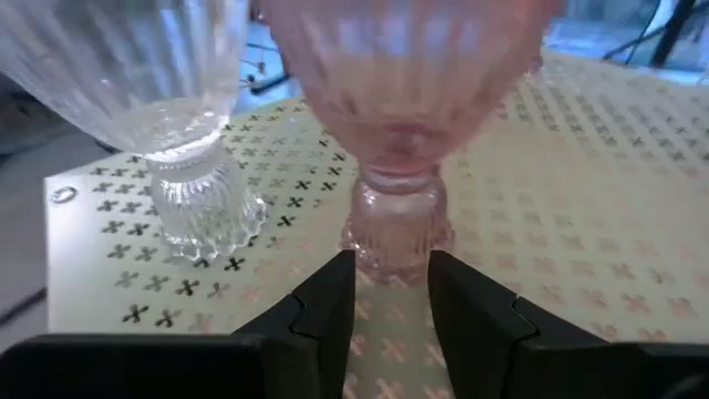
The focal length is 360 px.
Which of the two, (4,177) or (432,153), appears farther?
(4,177)

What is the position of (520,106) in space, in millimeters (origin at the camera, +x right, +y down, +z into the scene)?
(89, -53, 196)

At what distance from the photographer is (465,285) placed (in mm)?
81

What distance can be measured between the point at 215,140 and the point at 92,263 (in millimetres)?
68

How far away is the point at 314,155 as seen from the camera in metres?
0.170

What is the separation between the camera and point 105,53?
0.231 feet

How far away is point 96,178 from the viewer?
0.163m

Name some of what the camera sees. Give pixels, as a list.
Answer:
- pink glass candle stick holder (404,123)

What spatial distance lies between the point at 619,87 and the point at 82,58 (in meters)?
0.252

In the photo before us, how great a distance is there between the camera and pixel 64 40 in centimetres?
6.7

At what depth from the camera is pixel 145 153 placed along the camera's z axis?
0.312 feet

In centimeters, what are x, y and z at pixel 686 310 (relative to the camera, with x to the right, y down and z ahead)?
(9.0, 3.0, 9.8)

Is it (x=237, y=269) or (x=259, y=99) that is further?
(x=259, y=99)

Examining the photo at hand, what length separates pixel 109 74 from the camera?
7.4 centimetres

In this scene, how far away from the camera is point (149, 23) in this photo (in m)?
0.069

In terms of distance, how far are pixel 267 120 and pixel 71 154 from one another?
2.382m

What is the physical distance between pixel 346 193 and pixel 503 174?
6.7cm
